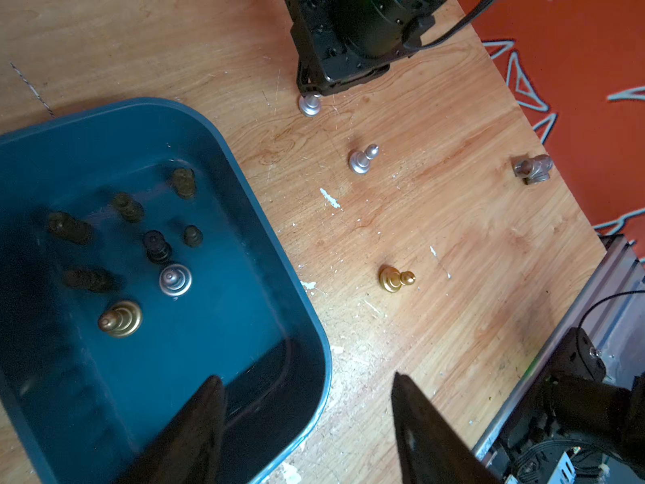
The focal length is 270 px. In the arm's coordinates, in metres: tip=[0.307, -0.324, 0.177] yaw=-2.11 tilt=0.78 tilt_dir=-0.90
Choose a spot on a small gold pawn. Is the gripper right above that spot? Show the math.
Small gold pawn: pixel (394, 278)
Going straight down, the gripper lands at: (247, 340)
Offset right in the picture ≈ 0.148 m
Offset up in the picture ≈ 0.053 m
Picture right, in the arm's axes = (cos(yaw), sin(yaw)) = (cos(-2.11), sin(-2.11)) = (-0.513, -0.858)
Picture up, in the arm's axes = (-sin(yaw), cos(yaw)) = (0.858, -0.513)
Move = offset right · picture right + offset up · picture up = 0.148 · (-0.513, -0.858) + 0.053 · (0.858, -0.513) = (-0.030, -0.154) m
Goal = tip + move = (0.307, -0.324) + (-0.030, -0.154) = (0.277, -0.478) m
Length of the move = √((-0.030)² + (-0.154)²) = 0.157 m
Lined up (within 0.02 m)? 0.157 ≥ 0.02, so no
